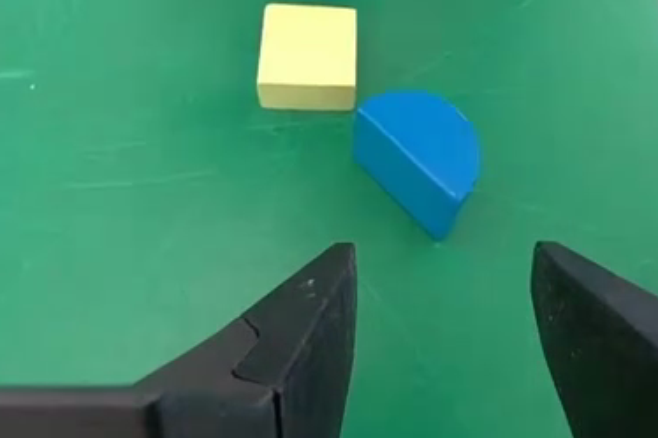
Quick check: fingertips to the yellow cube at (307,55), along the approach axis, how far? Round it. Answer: The approach-axis offset between the TCP and the yellow cube at (307,55) is 9 centimetres.
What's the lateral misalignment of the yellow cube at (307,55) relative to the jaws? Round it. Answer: Taken left-right from the claw, the yellow cube at (307,55) is located 4 centimetres left.
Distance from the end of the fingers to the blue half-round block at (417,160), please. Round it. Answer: The distance separating the blue half-round block at (417,160) from the fingertips is 5 centimetres.
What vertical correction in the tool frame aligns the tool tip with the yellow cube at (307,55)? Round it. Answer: The up/down offset of the yellow cube at (307,55) from the tool axis, in the gripper's own frame, is 3 centimetres up.
